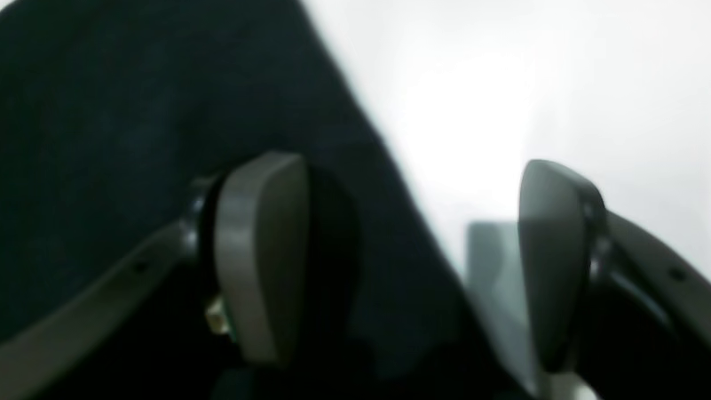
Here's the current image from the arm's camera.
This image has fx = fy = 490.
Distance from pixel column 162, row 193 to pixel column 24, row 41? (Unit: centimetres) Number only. 6.3
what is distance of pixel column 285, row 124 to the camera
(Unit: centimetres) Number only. 13.6
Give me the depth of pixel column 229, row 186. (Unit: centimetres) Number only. 9.0
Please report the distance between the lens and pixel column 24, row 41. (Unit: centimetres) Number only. 15.8
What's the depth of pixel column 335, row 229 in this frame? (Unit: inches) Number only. 5.2
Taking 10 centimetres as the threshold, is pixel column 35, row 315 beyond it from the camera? yes
